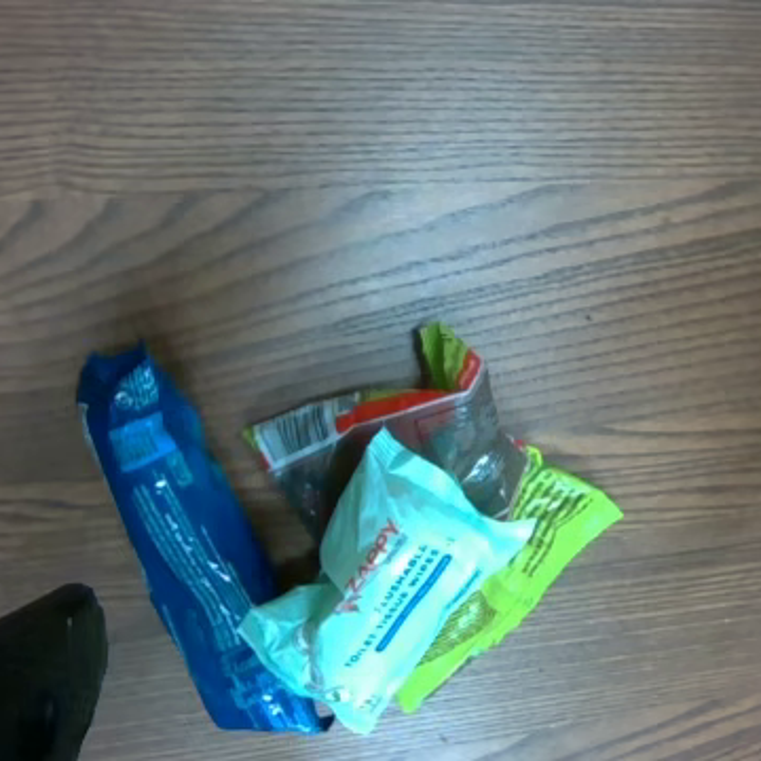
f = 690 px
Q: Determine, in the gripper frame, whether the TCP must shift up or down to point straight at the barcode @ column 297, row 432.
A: Down
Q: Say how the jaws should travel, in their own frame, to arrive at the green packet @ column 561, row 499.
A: 5.2 centimeters right; 13.2 centimeters down; 21.2 centimeters forward
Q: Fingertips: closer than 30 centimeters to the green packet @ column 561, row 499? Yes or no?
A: Yes
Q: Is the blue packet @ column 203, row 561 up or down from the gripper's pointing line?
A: Down
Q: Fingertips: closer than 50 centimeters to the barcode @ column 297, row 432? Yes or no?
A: Yes
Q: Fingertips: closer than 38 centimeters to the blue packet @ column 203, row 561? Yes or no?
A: Yes
